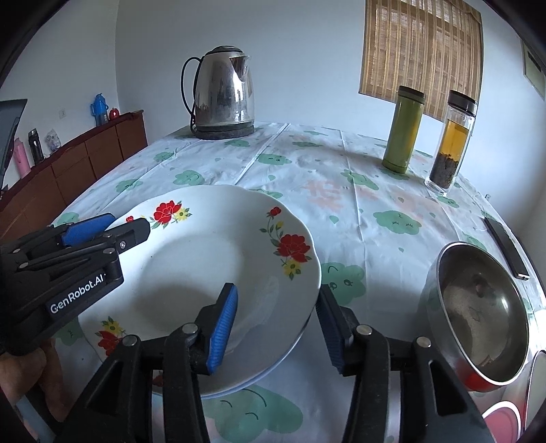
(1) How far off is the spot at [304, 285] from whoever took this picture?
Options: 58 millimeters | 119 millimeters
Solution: 119 millimeters
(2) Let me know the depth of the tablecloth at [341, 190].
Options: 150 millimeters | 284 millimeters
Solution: 284 millimeters
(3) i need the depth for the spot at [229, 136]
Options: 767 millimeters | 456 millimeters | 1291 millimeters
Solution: 456 millimeters
